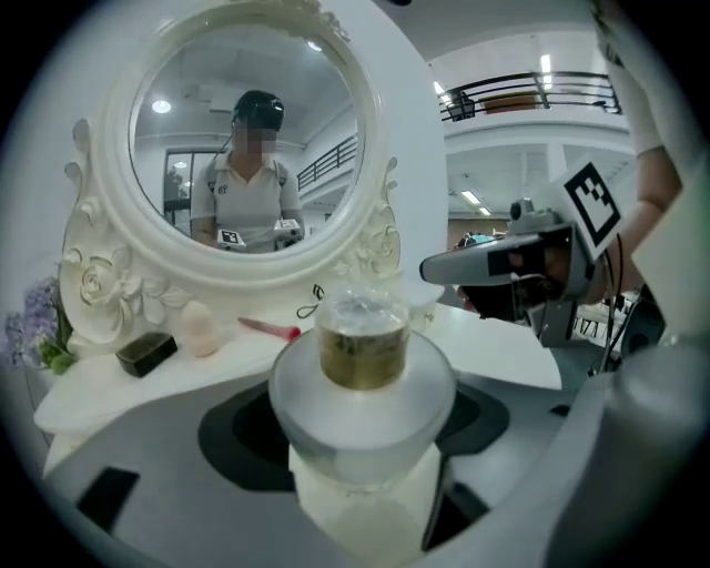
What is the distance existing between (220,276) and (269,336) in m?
0.101

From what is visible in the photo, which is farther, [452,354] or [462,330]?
[462,330]

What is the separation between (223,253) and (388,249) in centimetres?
32.9

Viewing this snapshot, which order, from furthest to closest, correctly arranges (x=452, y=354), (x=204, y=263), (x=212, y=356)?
(x=452, y=354) → (x=204, y=263) → (x=212, y=356)

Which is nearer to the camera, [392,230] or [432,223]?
[392,230]

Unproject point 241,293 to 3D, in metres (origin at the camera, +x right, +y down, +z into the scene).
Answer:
(-0.161, 0.012, 0.209)

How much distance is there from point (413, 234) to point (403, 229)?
64 millimetres

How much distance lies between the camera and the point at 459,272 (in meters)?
0.129

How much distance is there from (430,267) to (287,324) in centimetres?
19.1

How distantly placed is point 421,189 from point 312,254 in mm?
452

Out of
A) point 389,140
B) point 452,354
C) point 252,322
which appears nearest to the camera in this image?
point 252,322

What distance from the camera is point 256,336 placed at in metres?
0.187

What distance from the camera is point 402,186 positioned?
1.344 feet

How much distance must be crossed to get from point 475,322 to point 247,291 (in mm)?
526

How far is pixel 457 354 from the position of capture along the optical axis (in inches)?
11.21

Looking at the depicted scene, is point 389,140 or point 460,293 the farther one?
point 389,140

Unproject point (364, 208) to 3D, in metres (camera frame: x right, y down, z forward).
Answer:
(0.017, -0.157, 0.323)

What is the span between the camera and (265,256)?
0.730 feet

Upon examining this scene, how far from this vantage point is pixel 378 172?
33.2cm

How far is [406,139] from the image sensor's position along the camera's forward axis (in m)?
0.395

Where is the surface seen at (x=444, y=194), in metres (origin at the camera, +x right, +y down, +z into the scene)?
(0.404, -0.414, 0.662)

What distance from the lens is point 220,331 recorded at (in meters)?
0.189

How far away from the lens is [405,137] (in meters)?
0.391
